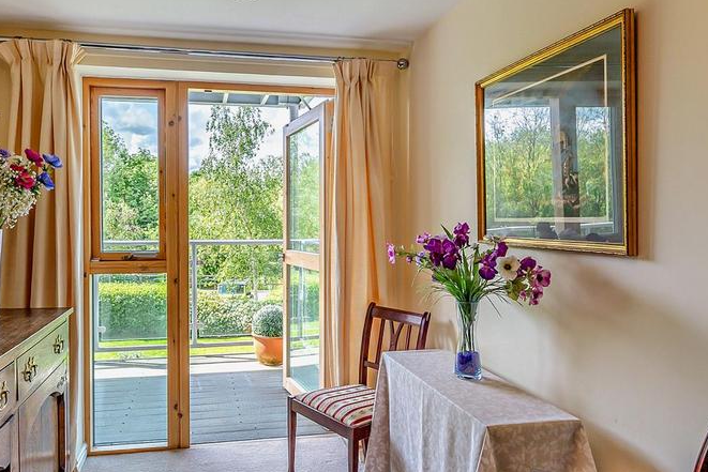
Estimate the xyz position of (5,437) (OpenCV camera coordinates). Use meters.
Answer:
(-1.09, 0.63, 1.60)

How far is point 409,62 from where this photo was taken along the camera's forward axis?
126 inches

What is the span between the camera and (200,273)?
484cm

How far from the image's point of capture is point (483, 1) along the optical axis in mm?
2385

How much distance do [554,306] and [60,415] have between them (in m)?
2.07

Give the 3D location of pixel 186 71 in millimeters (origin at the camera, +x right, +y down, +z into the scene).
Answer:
(-956, -941, 2942)

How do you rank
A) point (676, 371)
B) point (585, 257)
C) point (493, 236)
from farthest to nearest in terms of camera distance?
point (493, 236) > point (585, 257) > point (676, 371)

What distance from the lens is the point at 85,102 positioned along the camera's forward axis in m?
2.98

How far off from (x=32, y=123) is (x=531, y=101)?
244 centimetres

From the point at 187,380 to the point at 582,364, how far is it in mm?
2269

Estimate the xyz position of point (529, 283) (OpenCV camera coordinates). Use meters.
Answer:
(0.60, 0.16, 1.88)

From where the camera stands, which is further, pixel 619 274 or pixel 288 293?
pixel 288 293

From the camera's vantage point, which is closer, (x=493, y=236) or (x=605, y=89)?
(x=605, y=89)

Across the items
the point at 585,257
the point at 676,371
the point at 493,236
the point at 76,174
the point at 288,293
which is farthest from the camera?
the point at 288,293

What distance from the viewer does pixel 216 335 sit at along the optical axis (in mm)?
5087

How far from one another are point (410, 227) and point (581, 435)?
5.54 ft

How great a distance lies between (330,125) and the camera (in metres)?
3.33

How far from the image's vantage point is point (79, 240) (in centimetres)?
277

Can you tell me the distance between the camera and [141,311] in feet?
10.2

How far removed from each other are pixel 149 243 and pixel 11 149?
34.6 inches

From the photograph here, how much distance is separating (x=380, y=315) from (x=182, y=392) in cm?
131

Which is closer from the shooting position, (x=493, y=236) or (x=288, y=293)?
(x=493, y=236)

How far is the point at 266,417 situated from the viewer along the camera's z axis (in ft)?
12.0
